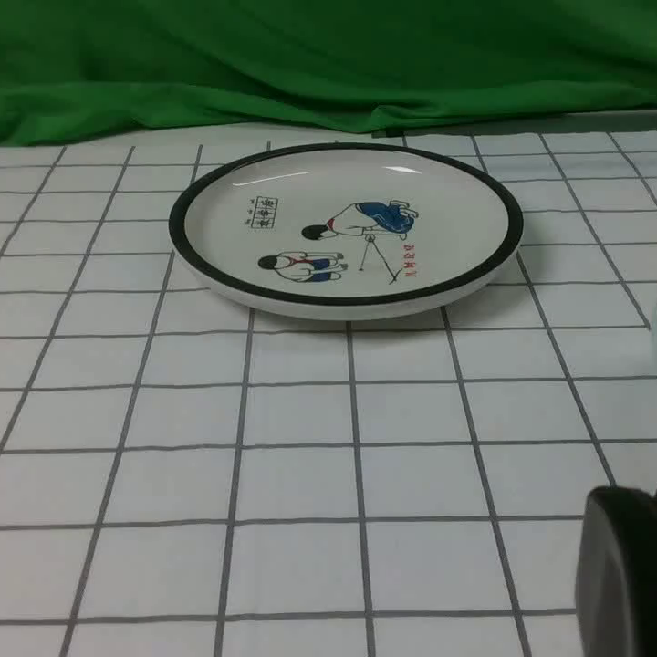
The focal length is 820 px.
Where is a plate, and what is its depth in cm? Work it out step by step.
Location: (329, 231)
Edge pixels: (170, 232), (522, 232)
Apparent size = 522 - 170 = 352 px
Physical size ≈ 18.5 cm
Depth = focal length × physical size / apparent size = 820 × 18.5 / 352 = 43.1 cm
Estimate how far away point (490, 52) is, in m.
0.603
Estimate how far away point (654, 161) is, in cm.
55.4
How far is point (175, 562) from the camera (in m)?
0.285
